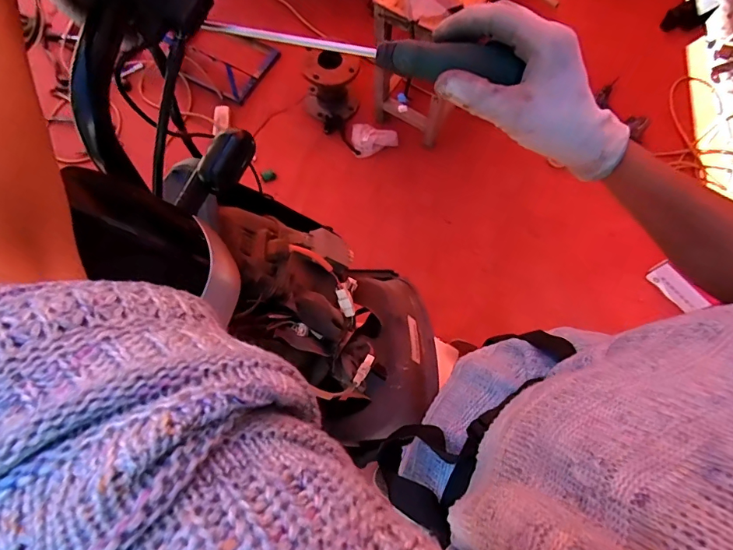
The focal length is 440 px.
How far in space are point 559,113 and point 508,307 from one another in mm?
1192

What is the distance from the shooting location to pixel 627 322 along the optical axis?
1308mm

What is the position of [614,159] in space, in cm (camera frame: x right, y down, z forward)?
(16.6, -7.7, 29.7)

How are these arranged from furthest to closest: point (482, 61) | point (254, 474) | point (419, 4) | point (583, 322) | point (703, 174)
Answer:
1. point (703, 174)
2. point (583, 322)
3. point (419, 4)
4. point (482, 61)
5. point (254, 474)

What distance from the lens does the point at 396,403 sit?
0.717 m

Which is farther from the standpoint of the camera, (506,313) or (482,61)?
(506,313)

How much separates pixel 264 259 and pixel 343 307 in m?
0.126

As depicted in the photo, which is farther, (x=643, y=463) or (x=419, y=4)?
(x=419, y=4)

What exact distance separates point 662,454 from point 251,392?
0.147 meters

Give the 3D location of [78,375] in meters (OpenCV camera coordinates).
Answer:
(-0.055, 0.019, 0.085)

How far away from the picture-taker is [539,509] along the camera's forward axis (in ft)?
0.514

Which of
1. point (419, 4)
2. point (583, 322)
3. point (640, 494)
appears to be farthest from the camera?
point (583, 322)

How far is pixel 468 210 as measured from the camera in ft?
4.743

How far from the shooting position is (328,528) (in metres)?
0.079

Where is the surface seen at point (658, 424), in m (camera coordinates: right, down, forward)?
(0.111, 0.057, 0.168)

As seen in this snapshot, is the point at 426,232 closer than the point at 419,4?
No

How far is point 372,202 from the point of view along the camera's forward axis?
1.546 m

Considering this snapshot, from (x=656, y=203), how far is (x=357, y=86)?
1.414 m

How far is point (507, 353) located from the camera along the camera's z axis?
0.446 metres

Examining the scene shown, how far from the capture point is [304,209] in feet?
5.192

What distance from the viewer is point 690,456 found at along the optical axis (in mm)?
148

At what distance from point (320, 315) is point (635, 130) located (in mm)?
1467

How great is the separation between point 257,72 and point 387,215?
29.19 inches
